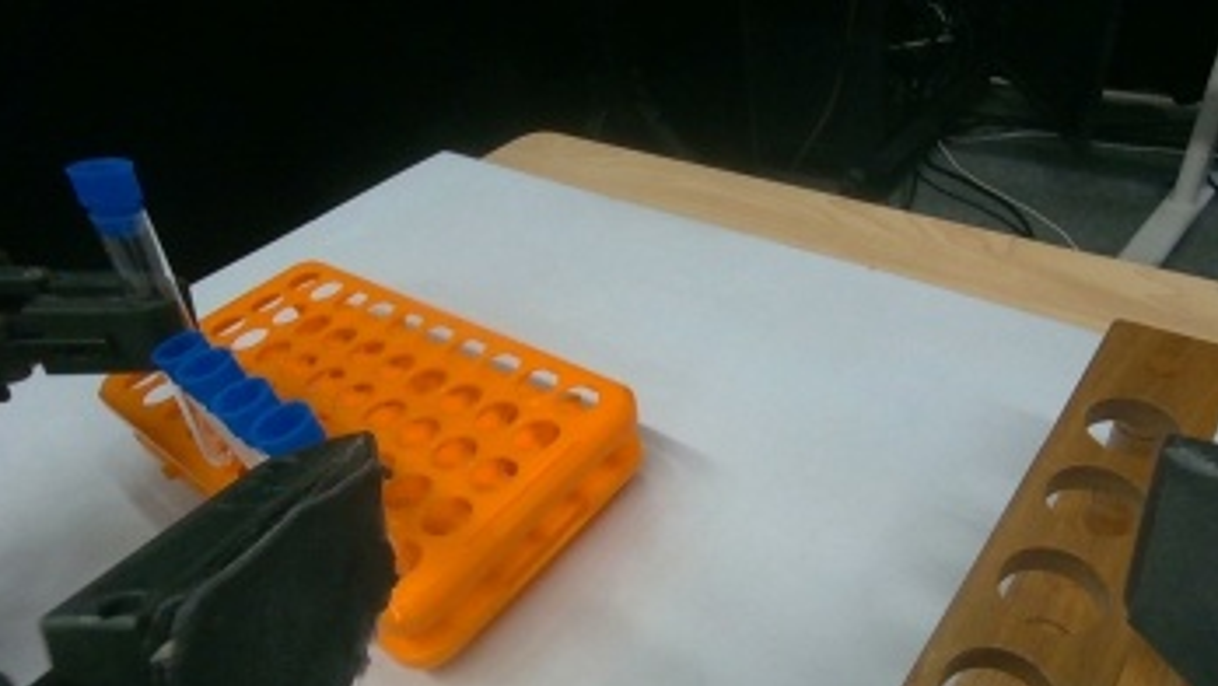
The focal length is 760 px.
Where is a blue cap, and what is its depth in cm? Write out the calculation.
Pixel: (103, 183)
Opposite edges: (96, 159), (120, 232)
Size in the image = √((120 − 96)² + (232 − 159)²) = 77 px
Real size ≈ 2.2 cm
Distance from the camera = focal length × real size ÷ size in the image = 760 × 2.2 ÷ 77 = 21.7 cm
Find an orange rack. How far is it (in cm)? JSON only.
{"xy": [505, 428], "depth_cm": 30.6}
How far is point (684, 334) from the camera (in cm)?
39.9
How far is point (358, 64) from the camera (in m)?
1.15
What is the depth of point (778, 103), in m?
1.53
